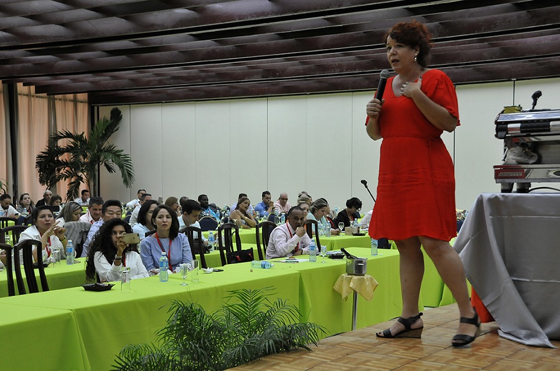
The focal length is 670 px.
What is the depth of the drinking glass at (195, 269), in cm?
388.5
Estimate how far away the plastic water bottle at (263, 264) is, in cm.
464.3
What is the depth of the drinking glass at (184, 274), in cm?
391.0
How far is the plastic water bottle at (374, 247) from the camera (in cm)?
541.0
